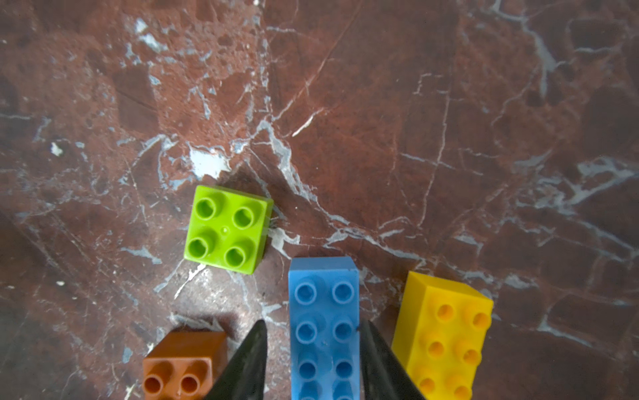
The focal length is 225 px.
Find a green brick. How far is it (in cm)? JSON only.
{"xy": [226, 228], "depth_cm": 9.8}
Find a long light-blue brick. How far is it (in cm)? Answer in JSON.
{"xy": [324, 294], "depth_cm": 9.7}
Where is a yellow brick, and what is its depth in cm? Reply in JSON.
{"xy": [446, 332], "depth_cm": 10.2}
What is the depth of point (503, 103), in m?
0.115
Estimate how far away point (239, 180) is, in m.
0.117
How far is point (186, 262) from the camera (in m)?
0.119
